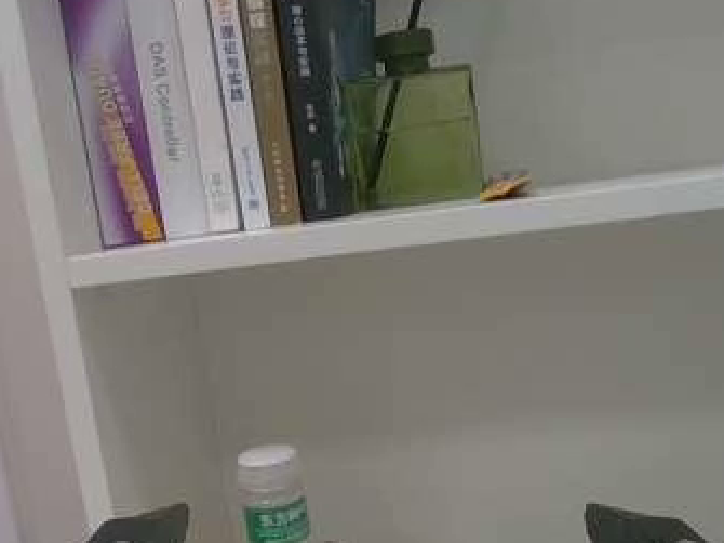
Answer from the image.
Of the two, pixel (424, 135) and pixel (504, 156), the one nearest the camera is pixel (424, 135).
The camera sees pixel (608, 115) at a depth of 69.7 cm.
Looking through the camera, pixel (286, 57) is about 52.9 cm away.
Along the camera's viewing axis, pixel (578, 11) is 69.0 cm out.
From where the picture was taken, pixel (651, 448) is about 72.5 cm away.
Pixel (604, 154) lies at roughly 70.1 cm from the camera.
